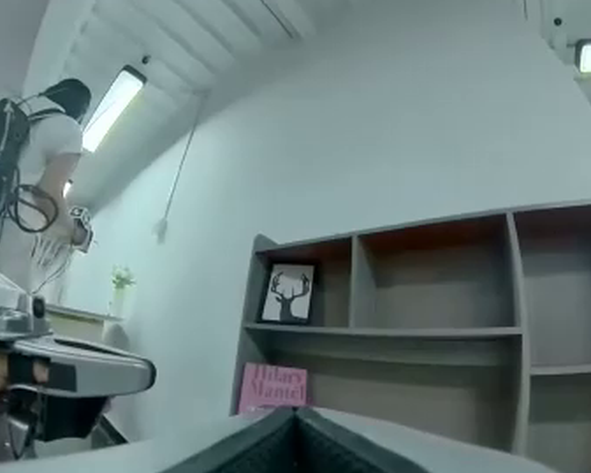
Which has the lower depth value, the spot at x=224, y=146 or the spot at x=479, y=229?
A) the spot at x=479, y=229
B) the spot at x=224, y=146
A
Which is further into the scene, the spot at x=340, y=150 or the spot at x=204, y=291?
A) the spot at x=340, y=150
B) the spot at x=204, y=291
B
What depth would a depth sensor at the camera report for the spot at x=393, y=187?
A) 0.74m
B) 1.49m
A
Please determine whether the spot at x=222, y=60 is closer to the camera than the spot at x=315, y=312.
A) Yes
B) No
B
